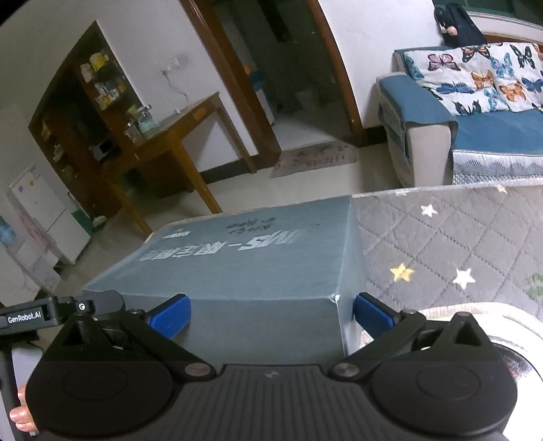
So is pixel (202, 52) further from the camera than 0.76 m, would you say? yep
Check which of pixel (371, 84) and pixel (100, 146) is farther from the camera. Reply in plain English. Of pixel (371, 84) and pixel (100, 146), the one sitting further away is pixel (100, 146).
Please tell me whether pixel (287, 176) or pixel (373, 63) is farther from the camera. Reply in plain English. Depth comparison of pixel (287, 176) and pixel (373, 63): the farther is pixel (287, 176).
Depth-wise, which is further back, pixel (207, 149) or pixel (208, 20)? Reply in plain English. Between pixel (208, 20) and pixel (207, 149), the one that lies farther from the camera is pixel (207, 149).
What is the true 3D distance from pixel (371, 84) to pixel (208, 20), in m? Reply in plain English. Pixel (371, 84) and pixel (208, 20) sit about 1.21 m from each other.
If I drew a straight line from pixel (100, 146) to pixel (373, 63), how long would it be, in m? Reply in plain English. The distance from pixel (100, 146) to pixel (373, 63) is 3.69 m.
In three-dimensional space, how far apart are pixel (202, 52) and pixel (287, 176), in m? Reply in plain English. From pixel (202, 52) to pixel (287, 176) it is 1.13 m.
